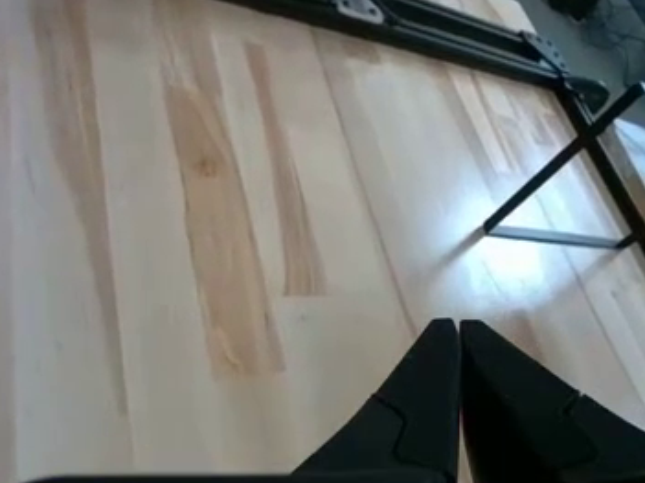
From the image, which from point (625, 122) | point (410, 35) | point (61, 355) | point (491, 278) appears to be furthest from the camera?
point (410, 35)

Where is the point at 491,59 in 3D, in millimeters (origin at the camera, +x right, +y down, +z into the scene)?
(192, -206, 658)

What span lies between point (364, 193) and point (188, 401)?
216 mm

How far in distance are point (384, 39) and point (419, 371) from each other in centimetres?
56.0

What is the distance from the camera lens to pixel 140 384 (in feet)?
1.030

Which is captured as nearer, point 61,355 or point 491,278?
point 61,355

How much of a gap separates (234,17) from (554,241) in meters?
0.347

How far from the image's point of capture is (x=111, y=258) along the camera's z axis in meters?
0.346

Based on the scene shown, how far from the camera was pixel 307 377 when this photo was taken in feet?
1.168

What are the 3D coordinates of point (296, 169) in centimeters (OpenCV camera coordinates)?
(-1.7, -5.3, 44.9)

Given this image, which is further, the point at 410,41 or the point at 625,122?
the point at 410,41

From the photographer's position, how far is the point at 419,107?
0.566 m

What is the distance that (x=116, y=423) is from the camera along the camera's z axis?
0.983 ft

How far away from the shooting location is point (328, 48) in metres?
0.552

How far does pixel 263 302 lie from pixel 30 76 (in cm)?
19.7

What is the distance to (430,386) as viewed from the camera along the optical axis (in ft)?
0.249

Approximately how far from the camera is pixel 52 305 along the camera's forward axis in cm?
31.9

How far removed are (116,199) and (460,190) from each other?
0.287 m

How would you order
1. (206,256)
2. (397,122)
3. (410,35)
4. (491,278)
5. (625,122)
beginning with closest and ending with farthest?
(206,256) < (625,122) < (491,278) < (397,122) < (410,35)

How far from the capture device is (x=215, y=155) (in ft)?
1.385

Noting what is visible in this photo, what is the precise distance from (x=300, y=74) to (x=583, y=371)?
0.343m

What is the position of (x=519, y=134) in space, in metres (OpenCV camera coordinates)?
(0.213, -0.116, 0.625)

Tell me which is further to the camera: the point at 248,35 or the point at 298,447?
the point at 248,35
